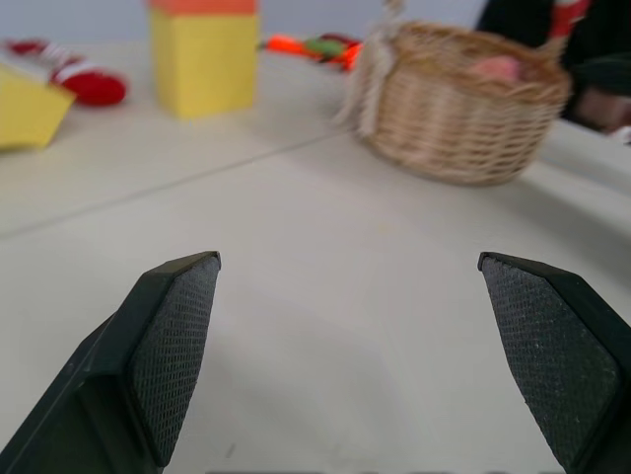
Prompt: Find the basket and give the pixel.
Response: column 463, row 110

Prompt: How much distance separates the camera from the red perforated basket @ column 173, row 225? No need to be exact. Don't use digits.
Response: no red perforated basket in view

